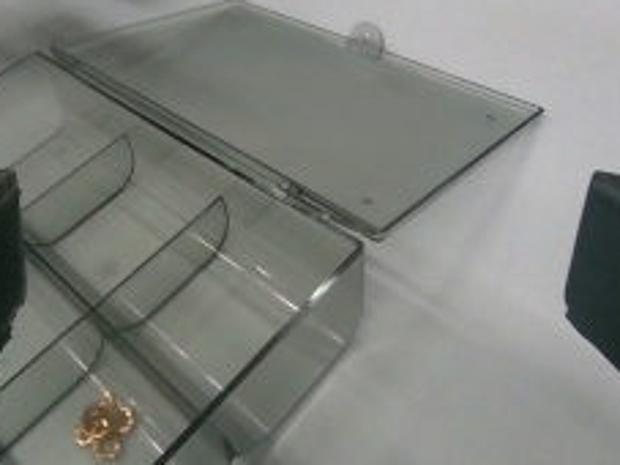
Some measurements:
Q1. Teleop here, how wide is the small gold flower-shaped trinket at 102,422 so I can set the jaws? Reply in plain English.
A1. My estimate is 15 millimetres.

